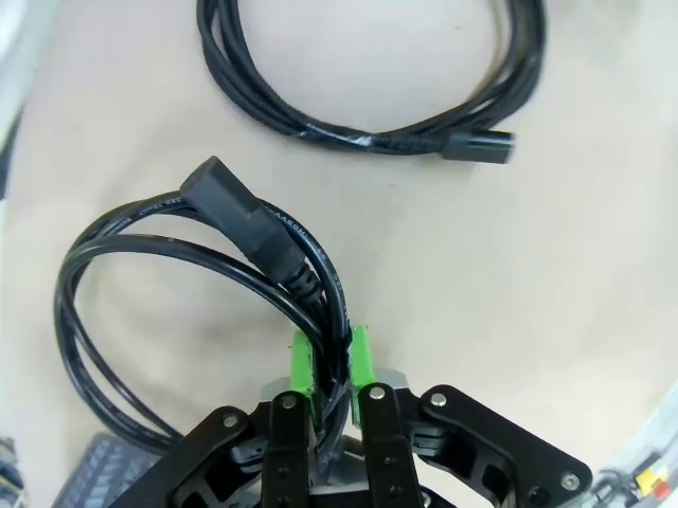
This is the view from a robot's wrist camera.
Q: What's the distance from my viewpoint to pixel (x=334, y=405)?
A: 6.0 inches
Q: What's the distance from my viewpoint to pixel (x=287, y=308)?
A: 5.3 inches
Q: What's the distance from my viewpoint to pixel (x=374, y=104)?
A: 7.0 inches
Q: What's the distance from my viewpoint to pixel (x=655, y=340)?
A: 10.0 inches
